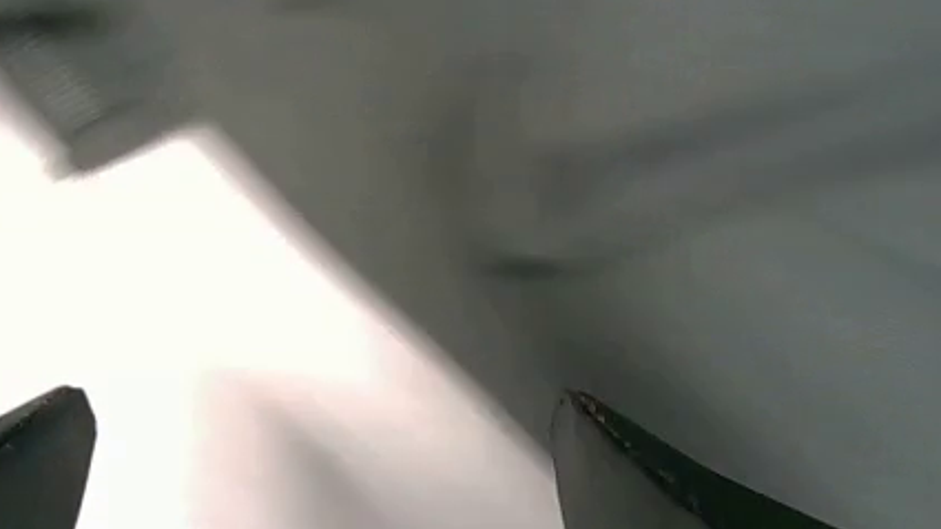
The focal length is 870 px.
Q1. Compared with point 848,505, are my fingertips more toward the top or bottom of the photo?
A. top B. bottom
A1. A

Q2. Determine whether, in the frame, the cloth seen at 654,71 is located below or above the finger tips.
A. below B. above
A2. B

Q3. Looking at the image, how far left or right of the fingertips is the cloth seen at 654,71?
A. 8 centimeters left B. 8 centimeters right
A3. B

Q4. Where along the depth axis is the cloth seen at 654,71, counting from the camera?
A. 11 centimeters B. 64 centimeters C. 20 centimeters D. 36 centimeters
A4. C

